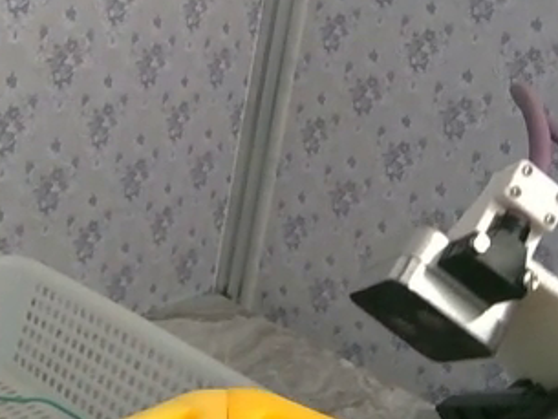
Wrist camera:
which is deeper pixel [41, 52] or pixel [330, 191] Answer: pixel [330, 191]
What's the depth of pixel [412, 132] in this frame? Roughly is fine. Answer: 0.84 metres
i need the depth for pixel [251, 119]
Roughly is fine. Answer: 0.93 metres
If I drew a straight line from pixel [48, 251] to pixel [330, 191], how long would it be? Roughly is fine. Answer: 0.36 metres
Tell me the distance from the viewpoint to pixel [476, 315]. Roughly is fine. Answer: 0.23 metres
